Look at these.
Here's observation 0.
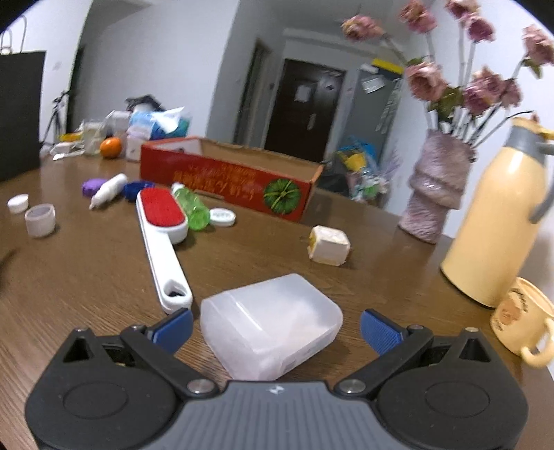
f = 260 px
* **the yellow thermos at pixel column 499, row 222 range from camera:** 27.9 cm.
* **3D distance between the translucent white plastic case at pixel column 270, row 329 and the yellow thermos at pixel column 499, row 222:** 37.0 cm.
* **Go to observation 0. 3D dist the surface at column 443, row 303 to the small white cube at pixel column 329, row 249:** 18.1 cm.
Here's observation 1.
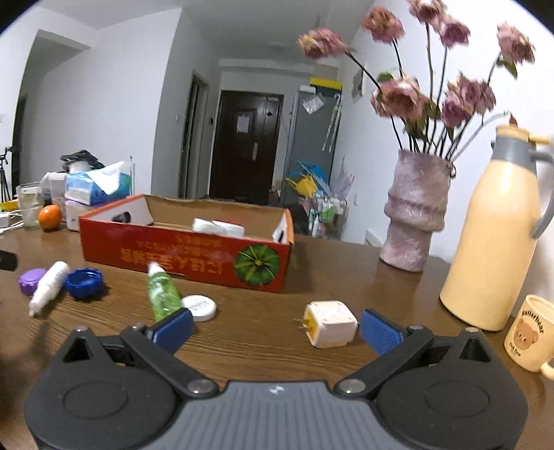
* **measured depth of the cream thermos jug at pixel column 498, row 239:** 26.5 cm.
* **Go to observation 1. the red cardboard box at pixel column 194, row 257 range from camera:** 32.5 cm.
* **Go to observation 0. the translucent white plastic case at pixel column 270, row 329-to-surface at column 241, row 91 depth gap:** 292.0 cm.
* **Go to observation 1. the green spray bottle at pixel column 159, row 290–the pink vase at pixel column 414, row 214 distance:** 44.5 cm.
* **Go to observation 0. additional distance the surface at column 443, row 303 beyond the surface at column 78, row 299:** 13.0 cm.
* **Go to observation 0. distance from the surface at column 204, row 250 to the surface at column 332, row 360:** 18.1 cm.
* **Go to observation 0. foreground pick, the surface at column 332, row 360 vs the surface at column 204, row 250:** The surface at column 332, row 360.
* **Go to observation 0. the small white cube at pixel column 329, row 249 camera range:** 30.9 cm.
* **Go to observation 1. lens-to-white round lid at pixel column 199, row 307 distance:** 26.9 cm.
